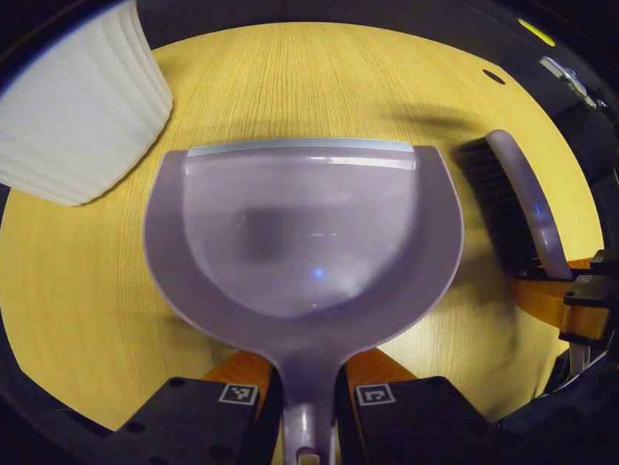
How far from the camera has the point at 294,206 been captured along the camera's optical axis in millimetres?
165

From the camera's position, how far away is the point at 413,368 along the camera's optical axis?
0.472ft

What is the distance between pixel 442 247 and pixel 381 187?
6.5 cm

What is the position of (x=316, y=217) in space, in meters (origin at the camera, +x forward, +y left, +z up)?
(0.165, -0.005, 0.012)

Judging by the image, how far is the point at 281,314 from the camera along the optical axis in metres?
0.146

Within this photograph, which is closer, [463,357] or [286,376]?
[286,376]

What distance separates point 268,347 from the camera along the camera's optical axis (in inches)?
4.35

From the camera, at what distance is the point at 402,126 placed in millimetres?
198

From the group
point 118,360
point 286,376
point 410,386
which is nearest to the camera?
point 410,386

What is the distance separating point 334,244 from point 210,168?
112mm

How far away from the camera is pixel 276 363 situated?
0.330 ft

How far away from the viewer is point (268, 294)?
151 mm

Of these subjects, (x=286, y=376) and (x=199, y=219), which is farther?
(x=199, y=219)

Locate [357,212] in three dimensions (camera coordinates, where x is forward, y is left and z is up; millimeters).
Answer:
(167, -34, 16)

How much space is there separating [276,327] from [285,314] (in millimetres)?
17

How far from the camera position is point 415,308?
0.407 ft

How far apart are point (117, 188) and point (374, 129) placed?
0.253 metres
